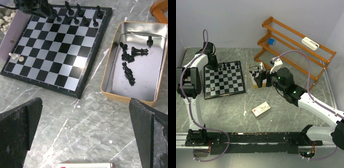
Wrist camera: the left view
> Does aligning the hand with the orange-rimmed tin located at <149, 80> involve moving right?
Yes
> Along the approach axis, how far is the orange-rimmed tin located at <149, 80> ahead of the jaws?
0.151 m
